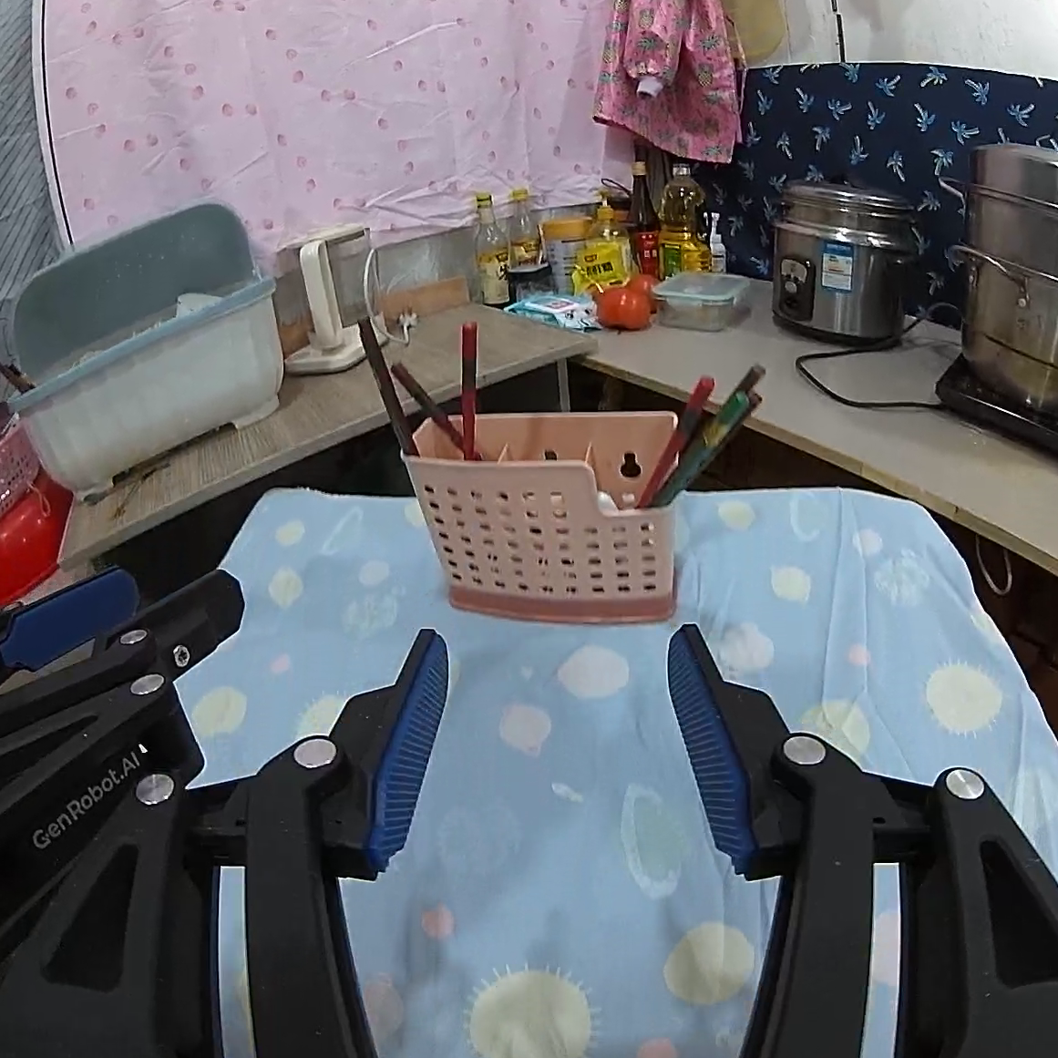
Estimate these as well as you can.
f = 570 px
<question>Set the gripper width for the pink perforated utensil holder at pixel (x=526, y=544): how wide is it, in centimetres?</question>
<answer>roughly 18.1cm</answer>
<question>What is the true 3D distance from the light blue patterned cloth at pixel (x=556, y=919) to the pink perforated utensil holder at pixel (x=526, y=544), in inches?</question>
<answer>roughly 9.9in</answer>
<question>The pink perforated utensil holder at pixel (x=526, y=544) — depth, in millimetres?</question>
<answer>roughly 402mm</answer>
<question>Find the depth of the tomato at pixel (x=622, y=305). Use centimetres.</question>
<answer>roughly 91.6cm</answer>
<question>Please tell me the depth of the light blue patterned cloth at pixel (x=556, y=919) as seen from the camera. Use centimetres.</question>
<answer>roughly 24.5cm</answer>
